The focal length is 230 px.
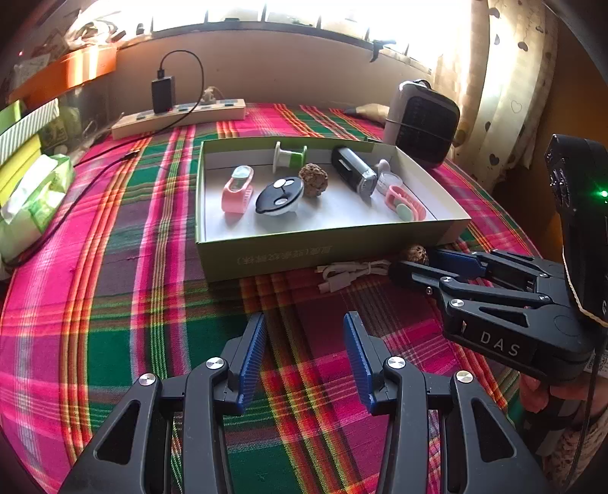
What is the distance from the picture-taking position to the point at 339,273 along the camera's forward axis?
15.2cm

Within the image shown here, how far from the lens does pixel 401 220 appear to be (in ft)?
0.719

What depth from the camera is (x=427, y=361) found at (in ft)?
0.420

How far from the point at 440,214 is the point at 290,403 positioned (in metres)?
0.237

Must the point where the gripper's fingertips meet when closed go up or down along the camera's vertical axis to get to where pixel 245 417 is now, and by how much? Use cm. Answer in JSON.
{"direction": "down", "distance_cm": 4.5}

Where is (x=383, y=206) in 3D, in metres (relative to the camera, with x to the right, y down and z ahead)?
(0.081, -0.053, 0.227)

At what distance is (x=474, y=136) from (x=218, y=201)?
3.038 feet

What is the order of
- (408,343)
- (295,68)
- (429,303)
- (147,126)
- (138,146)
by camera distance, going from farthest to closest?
(295,68)
(147,126)
(138,146)
(429,303)
(408,343)

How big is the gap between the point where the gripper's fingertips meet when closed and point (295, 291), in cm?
2.3

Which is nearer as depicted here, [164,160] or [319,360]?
[319,360]

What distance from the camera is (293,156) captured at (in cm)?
21.4

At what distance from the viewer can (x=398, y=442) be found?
1.69 inches

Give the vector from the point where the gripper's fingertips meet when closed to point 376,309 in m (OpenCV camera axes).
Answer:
(0.049, 0.000, 0.018)

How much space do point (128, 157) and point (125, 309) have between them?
0.236 metres

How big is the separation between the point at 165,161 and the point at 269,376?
262mm

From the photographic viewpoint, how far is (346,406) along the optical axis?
0.106 meters

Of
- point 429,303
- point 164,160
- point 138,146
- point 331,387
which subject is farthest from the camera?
point 138,146

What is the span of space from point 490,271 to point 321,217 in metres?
0.147

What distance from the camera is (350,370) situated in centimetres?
12.0

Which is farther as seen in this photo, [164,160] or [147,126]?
[147,126]

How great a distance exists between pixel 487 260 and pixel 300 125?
35.8 cm

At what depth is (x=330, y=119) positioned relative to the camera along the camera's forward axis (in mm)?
425

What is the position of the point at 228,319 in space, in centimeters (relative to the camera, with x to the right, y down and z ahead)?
(-4.4, 3.6, 12.8)

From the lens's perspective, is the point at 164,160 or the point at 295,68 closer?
the point at 164,160

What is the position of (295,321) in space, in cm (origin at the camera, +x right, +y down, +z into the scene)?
(-0.5, 3.7, 13.5)

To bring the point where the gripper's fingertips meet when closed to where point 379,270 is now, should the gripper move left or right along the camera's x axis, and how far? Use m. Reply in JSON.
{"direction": "right", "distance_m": 0.054}

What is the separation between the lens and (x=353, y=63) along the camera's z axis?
0.453 meters
